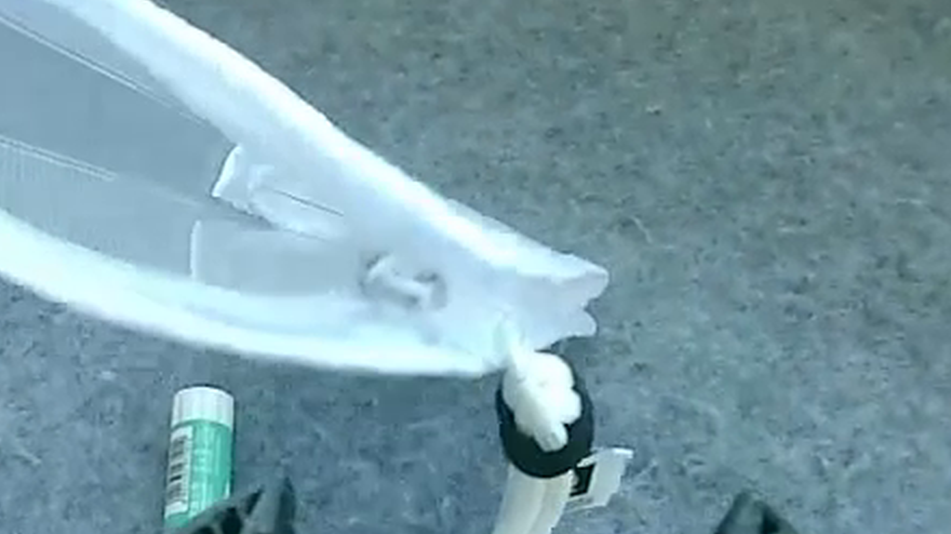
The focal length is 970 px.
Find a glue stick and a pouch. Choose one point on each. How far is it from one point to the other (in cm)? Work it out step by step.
Glue stick: pixel (195, 452), depth ~ 29.7 cm
Pouch: pixel (152, 215), depth ~ 15.4 cm
Gap in the image plane ~ 6.0 cm
Depth gap = 29.7 - 15.4 = 14.3 cm
Straight-line distance = sqrt(gap in the image plane**2 + depth gap**2) = sqrt(6.0**2 + 14.3**2) = 15.5 cm
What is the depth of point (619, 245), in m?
0.33
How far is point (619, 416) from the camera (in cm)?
29.3
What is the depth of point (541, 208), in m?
0.34
